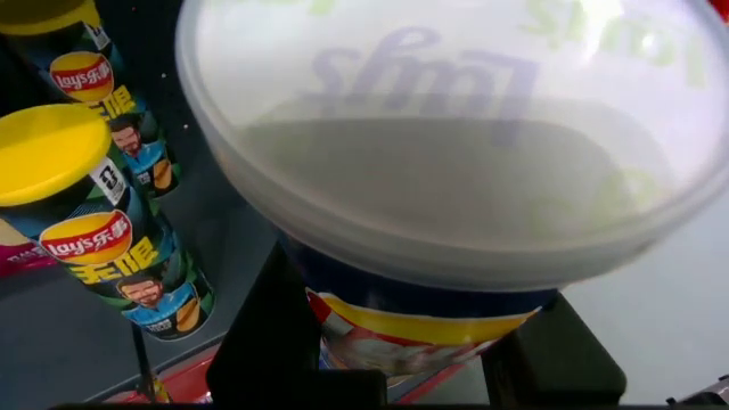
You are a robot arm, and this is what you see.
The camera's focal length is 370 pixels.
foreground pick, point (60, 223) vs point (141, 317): Point (60, 223)
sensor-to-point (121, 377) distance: 0.307 m
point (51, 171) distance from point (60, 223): 0.027 m
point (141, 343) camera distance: 0.321 m
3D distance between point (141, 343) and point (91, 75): 0.228 m
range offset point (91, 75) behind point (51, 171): 0.138 m
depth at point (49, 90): 0.303 m
